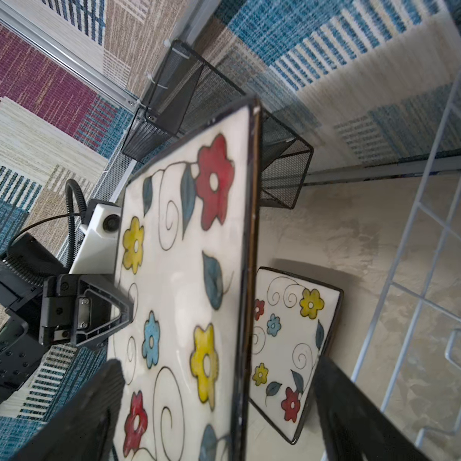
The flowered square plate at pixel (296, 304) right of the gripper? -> yes
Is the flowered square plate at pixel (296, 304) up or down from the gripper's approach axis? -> down
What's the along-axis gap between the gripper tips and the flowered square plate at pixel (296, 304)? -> approximately 0.284 metres
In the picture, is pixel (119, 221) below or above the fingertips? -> above
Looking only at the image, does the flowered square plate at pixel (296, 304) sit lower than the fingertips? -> no
